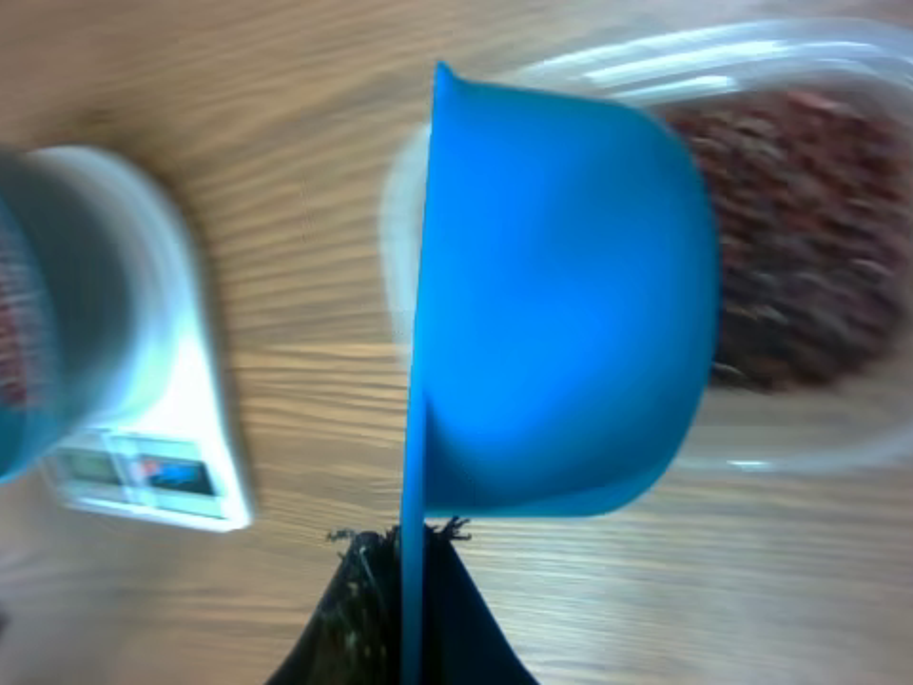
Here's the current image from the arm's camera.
To touch the small blue scoop at (567, 322), the robot must shift its gripper 2.4 cm right, 3.3 cm up and 1.9 cm forward.
The scene depth at the white scale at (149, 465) is 36.4 cm.
